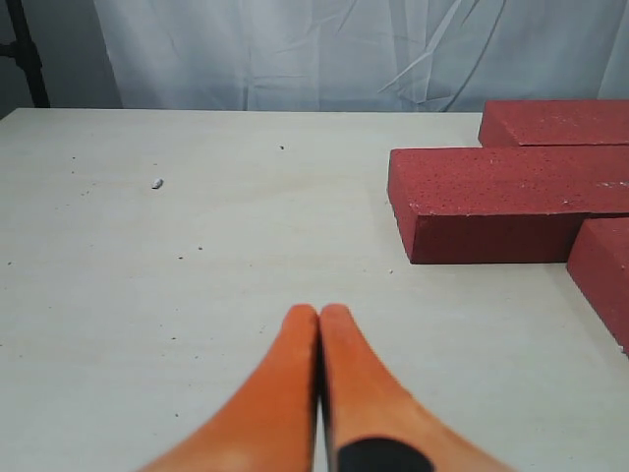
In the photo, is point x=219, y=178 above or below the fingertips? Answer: In the photo, point x=219, y=178 is above the fingertips.
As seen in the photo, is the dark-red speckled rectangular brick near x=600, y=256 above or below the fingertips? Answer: The dark-red speckled rectangular brick near x=600, y=256 appears above the fingertips in the photo.
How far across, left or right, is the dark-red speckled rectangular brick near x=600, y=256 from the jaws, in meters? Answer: For the dark-red speckled rectangular brick near x=600, y=256: 0.207 m right.
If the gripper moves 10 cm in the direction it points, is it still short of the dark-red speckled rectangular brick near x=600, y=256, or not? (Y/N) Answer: Y
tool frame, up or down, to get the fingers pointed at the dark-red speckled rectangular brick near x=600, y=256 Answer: To aim directly at the dark-red speckled rectangular brick near x=600, y=256, the end effector must shift, in its own frame, down.
